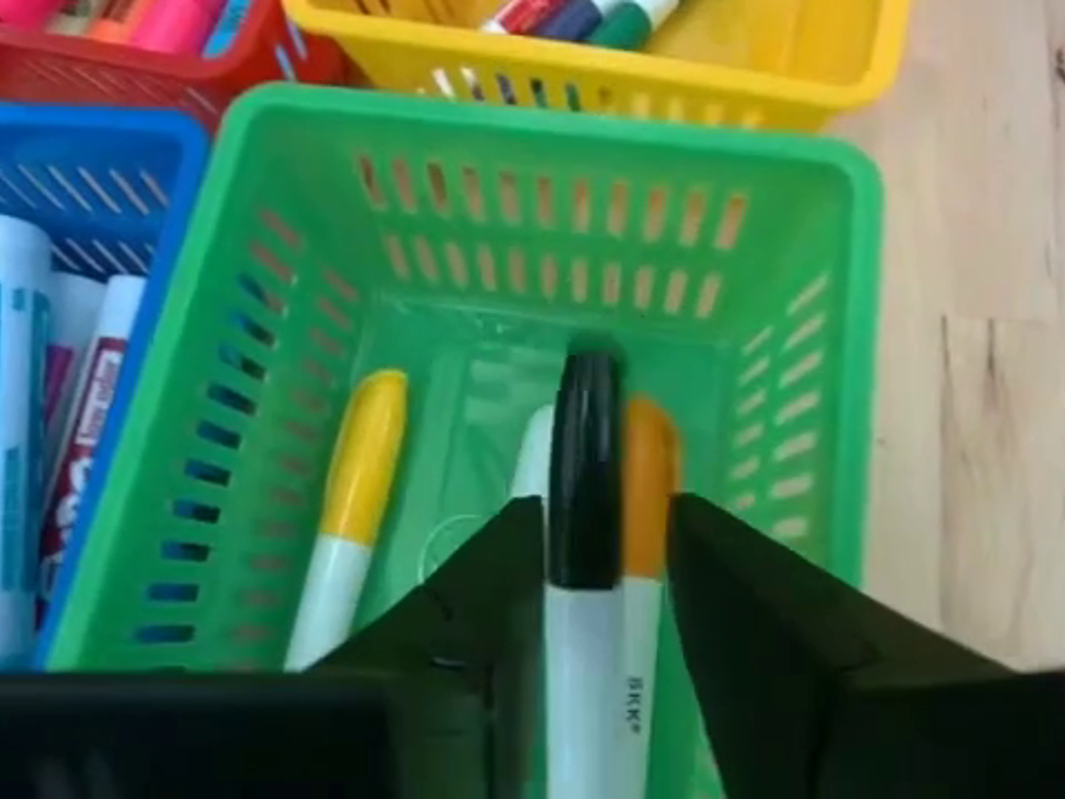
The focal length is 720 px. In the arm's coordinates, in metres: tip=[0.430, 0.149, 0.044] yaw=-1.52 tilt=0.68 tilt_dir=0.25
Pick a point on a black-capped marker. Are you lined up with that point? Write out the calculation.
Black-capped marker: at (586, 558)
Going straight down, the gripper lands at: (620, 546)
Error right in the image ≈ -0.006 m
Error up in the image ≈ -0.002 m
Image right, in the arm's axes = (cos(yaw), sin(yaw)) = (cos(-1.52), sin(-1.52)) = (0.051, -0.999)
Image up, in the arm's axes = (-sin(yaw), cos(yaw)) = (0.999, 0.051)
Move = error right × image right + error up × image up = -0.006 × (0.051, -0.999) + (-0.002) × (0.999, 0.051) = (-0.002, 0.006) m
New position = tip + move = (0.430, 0.149) + (-0.002, 0.006) = (0.428, 0.155) m
Length of the move = √((-0.002)² + 0.006²) = 0.006 m
Lined up (within 0.02 m)? 0.006 < 0.02, so yes
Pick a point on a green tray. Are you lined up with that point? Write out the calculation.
Green tray: at (808, 291)
Going straight down, the gripper lands at: (620, 546)
Error right in the image ≈ 0.035 m
Error up in the image ≈ 0.042 m
Image right, in the arm's axes = (cos(yaw), sin(yaw)) = (cos(-1.52), sin(-1.52)) = (0.051, -0.999)
Image up, in the arm's axes = (-sin(yaw), cos(yaw)) = (0.999, 0.051)
Move = error right × image right + error up × image up = 0.035 × (0.051, -0.999) + 0.042 × (0.999, 0.051) = (0.044, -0.033) m
New position = tip + move = (0.430, 0.149) + (0.044, -0.033) = (0.474, 0.116) m
Length of the move = √(0.044² + (-0.033)²) = 0.055 m
Lined up (within 0.02 m)? 0.055 ≥ 0.02, so no
